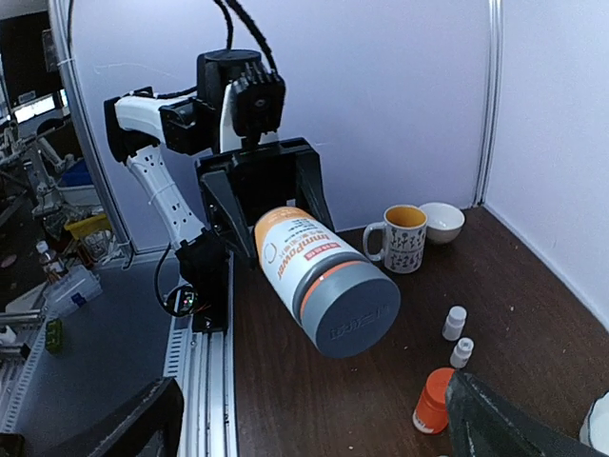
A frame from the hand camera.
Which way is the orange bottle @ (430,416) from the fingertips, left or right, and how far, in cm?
Right 15 centimetres
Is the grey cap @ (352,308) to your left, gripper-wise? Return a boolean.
False
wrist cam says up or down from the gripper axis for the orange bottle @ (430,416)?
Down
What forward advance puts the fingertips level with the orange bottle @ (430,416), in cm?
15 centimetres
